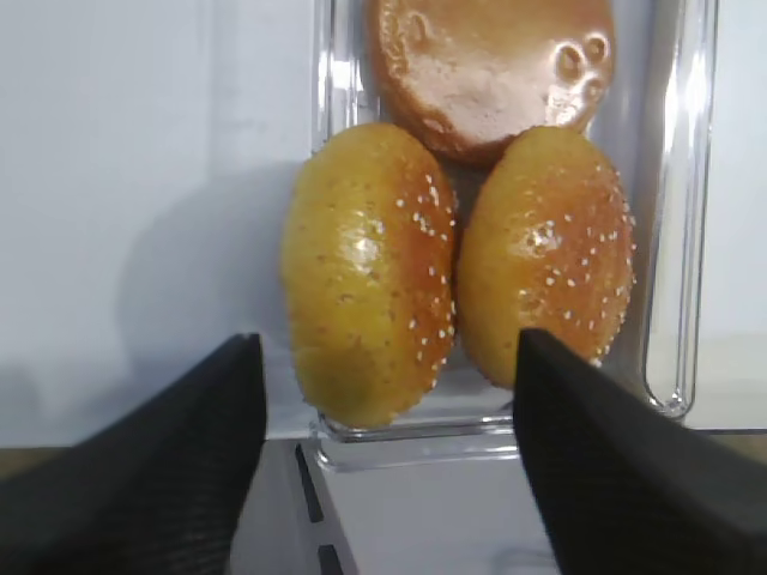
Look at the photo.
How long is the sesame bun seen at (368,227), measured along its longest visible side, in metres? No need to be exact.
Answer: It measures roughly 0.09 m.
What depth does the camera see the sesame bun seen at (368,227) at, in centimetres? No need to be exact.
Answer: The depth is 15 cm.
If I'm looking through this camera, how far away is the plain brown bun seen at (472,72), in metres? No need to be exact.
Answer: Close to 0.21 m.
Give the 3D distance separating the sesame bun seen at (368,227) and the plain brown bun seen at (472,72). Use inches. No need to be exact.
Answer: roughly 4 in
